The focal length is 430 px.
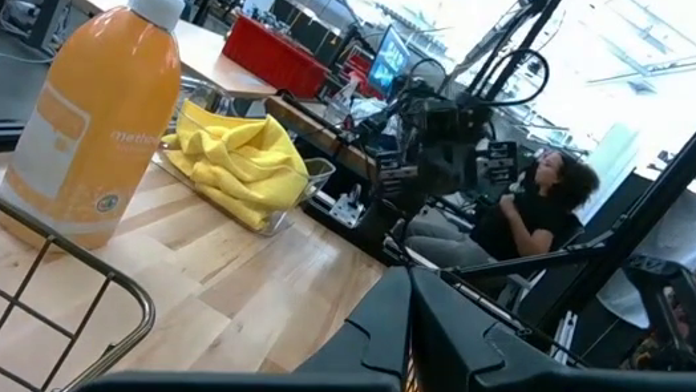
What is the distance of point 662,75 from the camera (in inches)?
171.88

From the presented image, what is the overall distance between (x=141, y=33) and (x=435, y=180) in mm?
355

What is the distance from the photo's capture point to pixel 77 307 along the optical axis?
0.334 m

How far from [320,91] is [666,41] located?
155.44 inches

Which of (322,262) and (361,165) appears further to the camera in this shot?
(361,165)

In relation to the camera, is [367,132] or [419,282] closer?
[419,282]

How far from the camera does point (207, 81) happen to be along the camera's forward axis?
1.525 m

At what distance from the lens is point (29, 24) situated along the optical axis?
3350 millimetres

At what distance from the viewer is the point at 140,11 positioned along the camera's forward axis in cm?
32.3

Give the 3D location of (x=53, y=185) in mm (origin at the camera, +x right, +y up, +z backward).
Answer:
(-220, 8, -334)

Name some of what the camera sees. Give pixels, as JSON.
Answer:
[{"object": "person", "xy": [543, 198]}]

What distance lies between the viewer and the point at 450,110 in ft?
1.831

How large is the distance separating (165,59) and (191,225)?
237 millimetres

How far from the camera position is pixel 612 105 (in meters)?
4.643

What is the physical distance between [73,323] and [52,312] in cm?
1.6

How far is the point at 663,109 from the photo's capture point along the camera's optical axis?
170.38 inches

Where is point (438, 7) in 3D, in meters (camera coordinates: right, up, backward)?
(0.941, 1.933, -4.435)

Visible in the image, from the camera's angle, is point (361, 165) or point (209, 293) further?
point (361, 165)
